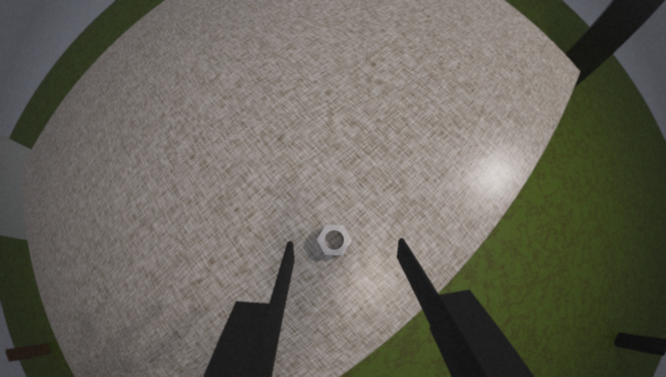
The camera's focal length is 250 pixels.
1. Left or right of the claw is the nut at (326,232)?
left
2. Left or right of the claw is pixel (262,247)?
left
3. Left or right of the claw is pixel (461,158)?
right
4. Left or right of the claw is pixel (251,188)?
left
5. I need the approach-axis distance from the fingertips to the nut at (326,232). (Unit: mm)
171
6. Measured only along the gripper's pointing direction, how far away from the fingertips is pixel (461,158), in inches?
9.1
